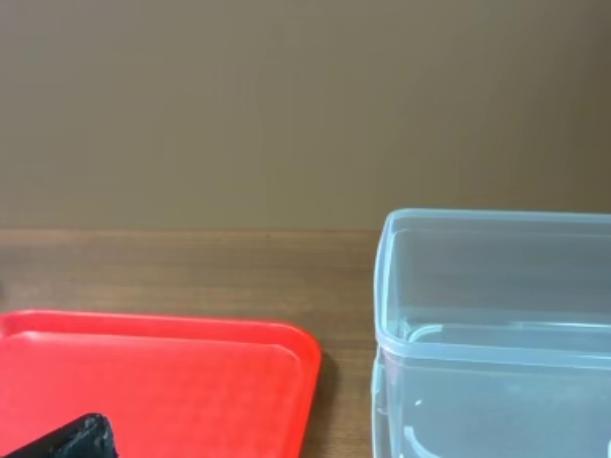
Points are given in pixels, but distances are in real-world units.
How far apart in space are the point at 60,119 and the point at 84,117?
0.029m

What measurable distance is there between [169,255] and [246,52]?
0.766 feet

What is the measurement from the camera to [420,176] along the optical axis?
1.931 ft

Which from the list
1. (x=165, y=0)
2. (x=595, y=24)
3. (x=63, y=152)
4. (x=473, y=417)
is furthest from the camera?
(x=63, y=152)

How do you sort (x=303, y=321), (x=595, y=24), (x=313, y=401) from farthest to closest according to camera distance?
(x=595, y=24)
(x=303, y=321)
(x=313, y=401)

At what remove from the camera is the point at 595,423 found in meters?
0.262

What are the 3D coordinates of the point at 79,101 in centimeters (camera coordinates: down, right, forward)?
(-14.0, -24.7, 61.0)

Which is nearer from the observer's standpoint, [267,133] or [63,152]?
[267,133]

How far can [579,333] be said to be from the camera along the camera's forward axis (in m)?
0.407

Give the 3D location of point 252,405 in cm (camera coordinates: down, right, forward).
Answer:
(12.3, -3.6, 36.1)

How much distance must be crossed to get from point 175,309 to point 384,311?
0.876 feet

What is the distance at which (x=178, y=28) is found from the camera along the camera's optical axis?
0.560m

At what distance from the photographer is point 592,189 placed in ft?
1.847

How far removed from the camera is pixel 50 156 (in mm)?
645

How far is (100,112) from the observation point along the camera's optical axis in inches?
24.12

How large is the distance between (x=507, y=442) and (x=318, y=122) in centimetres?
38.9

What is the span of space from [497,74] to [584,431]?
1.242 feet

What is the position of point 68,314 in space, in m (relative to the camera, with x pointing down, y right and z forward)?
(0.073, -0.197, 0.458)

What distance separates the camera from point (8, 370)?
419 millimetres

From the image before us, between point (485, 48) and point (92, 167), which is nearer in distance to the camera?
point (485, 48)

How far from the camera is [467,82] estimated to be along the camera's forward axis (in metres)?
0.536

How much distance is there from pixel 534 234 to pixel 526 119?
0.663ft

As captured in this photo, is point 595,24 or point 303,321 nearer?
point 303,321
